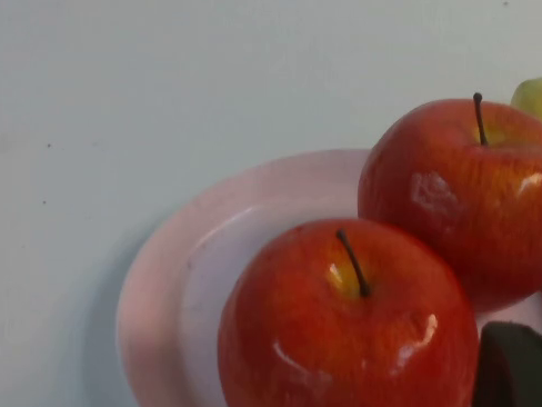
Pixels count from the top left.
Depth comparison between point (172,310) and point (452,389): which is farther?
point (172,310)
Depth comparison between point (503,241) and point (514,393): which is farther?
point (503,241)
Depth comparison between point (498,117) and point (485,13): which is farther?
point (485,13)
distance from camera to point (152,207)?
13.9 inches
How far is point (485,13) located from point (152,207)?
11.1 inches
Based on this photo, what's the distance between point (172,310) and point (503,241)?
5.5 inches
